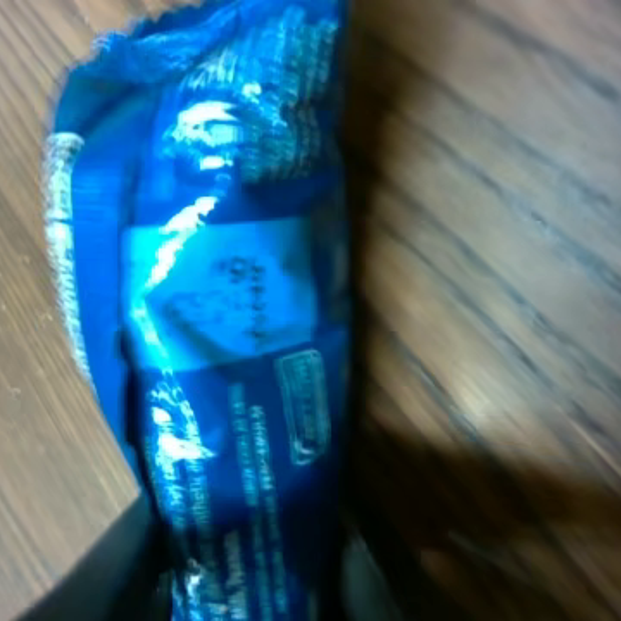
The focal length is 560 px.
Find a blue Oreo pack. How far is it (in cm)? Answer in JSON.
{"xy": [195, 218], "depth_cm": 6.4}
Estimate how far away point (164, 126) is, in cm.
6.5
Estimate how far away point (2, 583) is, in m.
0.22
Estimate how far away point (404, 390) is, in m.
0.09
